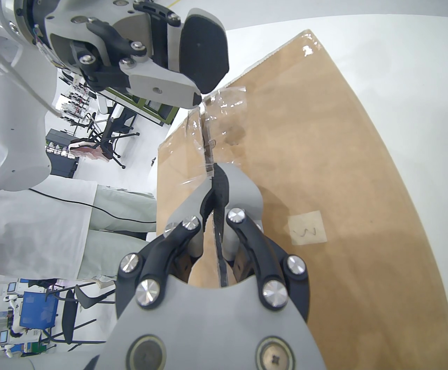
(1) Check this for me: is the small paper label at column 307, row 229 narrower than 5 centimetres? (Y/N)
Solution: Y.
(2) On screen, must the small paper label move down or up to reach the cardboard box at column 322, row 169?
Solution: up
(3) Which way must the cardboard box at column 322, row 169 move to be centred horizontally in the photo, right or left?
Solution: left
